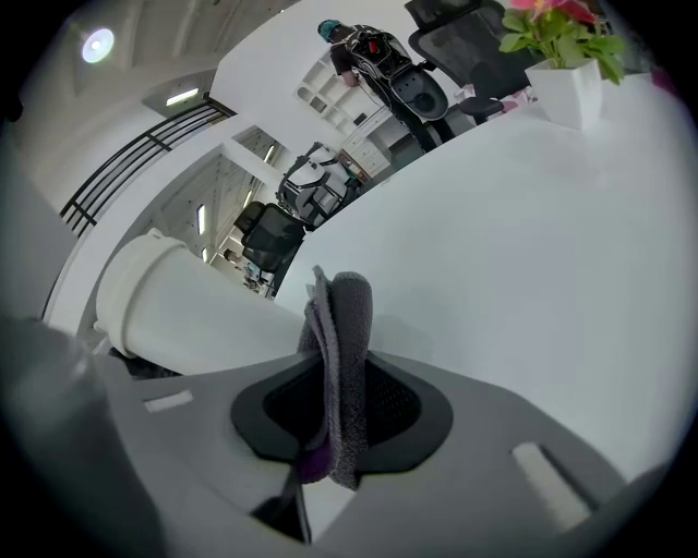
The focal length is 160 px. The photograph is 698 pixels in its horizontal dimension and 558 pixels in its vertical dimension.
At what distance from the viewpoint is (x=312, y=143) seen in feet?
8.289

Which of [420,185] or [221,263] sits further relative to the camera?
[221,263]

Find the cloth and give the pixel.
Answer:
[340,359]

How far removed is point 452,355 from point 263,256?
2188 millimetres

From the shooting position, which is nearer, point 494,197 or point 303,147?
point 494,197

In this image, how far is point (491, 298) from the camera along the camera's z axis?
88 millimetres

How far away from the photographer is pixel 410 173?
24.2cm

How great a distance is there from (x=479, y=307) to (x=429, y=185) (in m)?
0.175

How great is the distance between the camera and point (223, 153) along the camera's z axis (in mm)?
2040

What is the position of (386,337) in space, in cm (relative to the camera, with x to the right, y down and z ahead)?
(3.4, 5.7, 13.7)

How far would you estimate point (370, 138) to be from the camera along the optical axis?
202.2 cm

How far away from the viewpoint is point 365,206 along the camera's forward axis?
30.5 cm

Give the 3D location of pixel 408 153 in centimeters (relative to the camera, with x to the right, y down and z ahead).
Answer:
(87.0, -170.9, 198.1)

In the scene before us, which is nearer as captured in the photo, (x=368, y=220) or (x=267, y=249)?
(x=368, y=220)

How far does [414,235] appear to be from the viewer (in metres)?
0.172

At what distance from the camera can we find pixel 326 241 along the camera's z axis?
0.364 meters

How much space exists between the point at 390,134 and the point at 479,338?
10.958 feet

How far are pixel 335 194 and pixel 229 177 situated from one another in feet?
11.829
